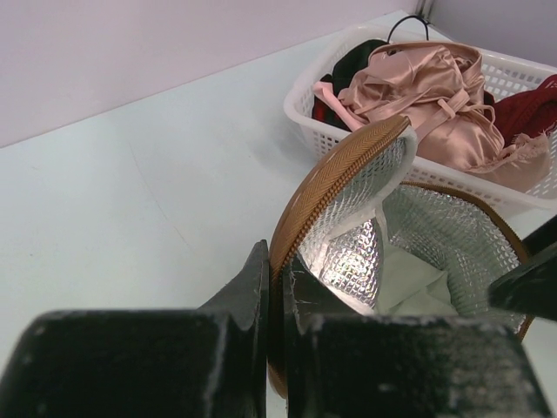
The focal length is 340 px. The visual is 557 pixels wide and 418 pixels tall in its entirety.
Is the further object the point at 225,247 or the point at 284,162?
the point at 284,162

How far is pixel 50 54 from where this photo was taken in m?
0.498

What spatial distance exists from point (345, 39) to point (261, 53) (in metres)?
0.206

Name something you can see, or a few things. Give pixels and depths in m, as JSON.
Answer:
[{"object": "raised lid", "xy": [348, 174], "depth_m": 0.122}, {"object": "crumpled off-white cloth", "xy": [418, 282], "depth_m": 0.272}]

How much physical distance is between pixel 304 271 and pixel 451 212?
0.196 m

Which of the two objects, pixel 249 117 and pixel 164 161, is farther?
pixel 249 117

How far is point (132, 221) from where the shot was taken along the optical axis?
472 mm

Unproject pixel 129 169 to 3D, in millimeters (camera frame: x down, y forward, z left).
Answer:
(-66, 527, 237)

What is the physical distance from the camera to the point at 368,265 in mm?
222

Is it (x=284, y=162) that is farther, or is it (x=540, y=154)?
(x=284, y=162)

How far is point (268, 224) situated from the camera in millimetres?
464

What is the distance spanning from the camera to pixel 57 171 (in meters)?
0.527

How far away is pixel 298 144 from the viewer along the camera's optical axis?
54.8cm

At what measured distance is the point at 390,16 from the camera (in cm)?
77.5

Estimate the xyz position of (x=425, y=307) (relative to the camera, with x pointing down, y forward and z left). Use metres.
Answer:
(0.075, 0.266, -0.113)

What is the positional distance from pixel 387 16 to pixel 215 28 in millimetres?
420

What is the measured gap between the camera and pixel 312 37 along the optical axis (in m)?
0.720

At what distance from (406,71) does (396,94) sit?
0.031 m
